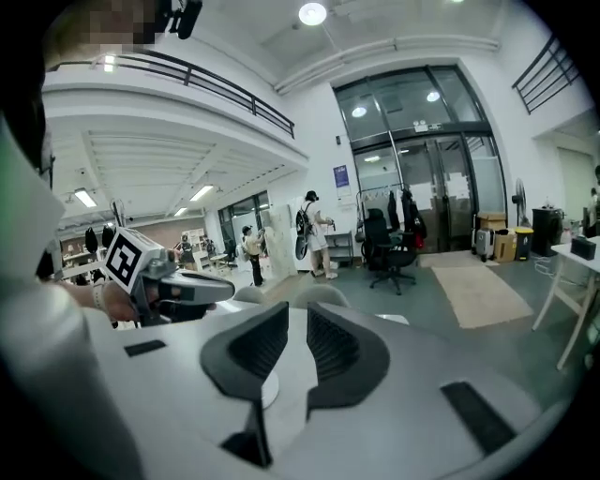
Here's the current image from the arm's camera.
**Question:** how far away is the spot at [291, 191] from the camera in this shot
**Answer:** 3.603 m

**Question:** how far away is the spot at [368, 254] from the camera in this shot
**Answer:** 2.727 m

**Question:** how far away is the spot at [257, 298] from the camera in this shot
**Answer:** 0.774 m

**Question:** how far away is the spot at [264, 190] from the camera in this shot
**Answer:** 4.384 m

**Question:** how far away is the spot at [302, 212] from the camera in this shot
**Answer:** 2.538 m

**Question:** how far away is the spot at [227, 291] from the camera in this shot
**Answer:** 0.182 m

